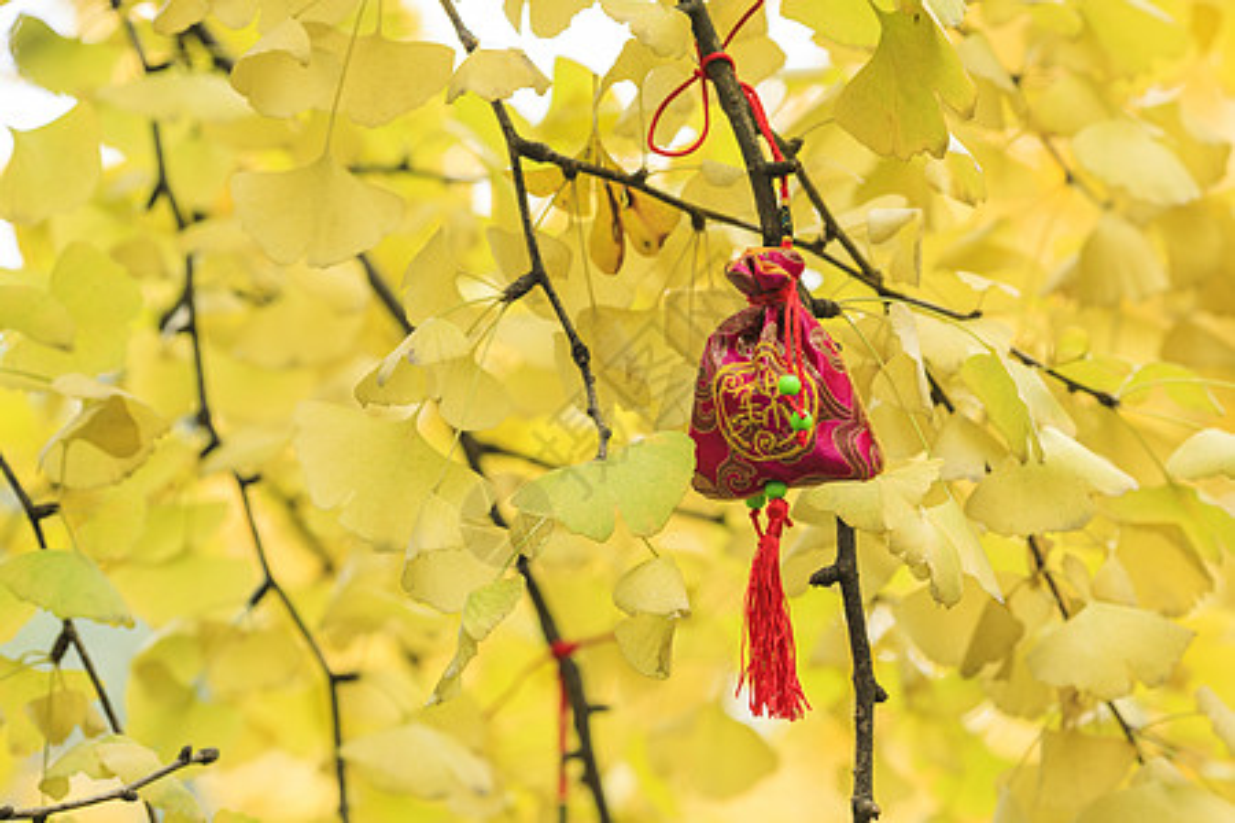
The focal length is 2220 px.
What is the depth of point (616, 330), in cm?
94.1
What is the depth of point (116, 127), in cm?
136.5
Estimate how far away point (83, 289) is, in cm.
102.6
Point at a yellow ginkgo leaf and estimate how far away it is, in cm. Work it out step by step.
Position in the image: (371, 470)
Edge pixels: (297, 432), (459, 500)
Size in the image = sqrt((459 - 297)**2 + (500 - 432)**2) = 176 px
True size ~ 7.1 cm
Distance from the camera = focal length * true size / size in the image = 2220 * 7.1 / 176 = 89.6 cm
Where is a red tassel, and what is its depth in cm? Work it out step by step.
Position in the image: (769, 629)
Edge pixels: (769, 500), (775, 717)
Size in the image = sqrt((775 - 769)**2 + (717 - 500)**2) = 217 px
True size ~ 8.3 cm
Distance from the camera = focal length * true size / size in the image = 2220 * 8.3 / 217 = 84.9 cm
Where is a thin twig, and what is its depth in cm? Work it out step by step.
Position in the image: (1066, 618)
Edge pixels: (1027, 539), (1143, 764)
Size in the image = sqrt((1143 - 1027)**2 + (764 - 539)**2) = 253 px
True size ~ 11.8 cm
Distance from the camera = focal length * true size / size in the image = 2220 * 11.8 / 253 = 103.5 cm
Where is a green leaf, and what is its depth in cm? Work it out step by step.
Position in the image: (616, 489)
Edge pixels: (525, 511), (692, 467)
Size in the image = sqrt((692 - 525)**2 + (511 - 467)**2) = 173 px
True size ~ 6.0 cm
Distance from the camera = focal length * true size / size in the image = 2220 * 6.0 / 173 = 77.0 cm
